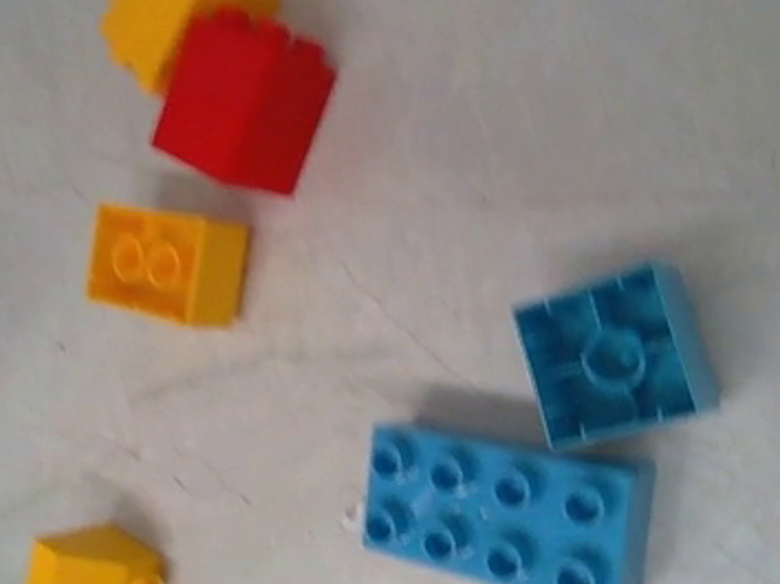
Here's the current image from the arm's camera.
Question: To separate the long blue lego at [536, 523] from the yellow lego at [172, 265] by inserting the gripper between them, on which side of the long blue lego at [536, 523] does it enter in the image, right or left?
A) left
B) right
Answer: A

Question: If you edit the photo so the yellow lego at [172, 265] and the long blue lego at [536, 523] trade places, would the long blue lego at [536, 523] then be on the left or right of the yellow lego at [172, 265]?
A) right
B) left
Answer: B

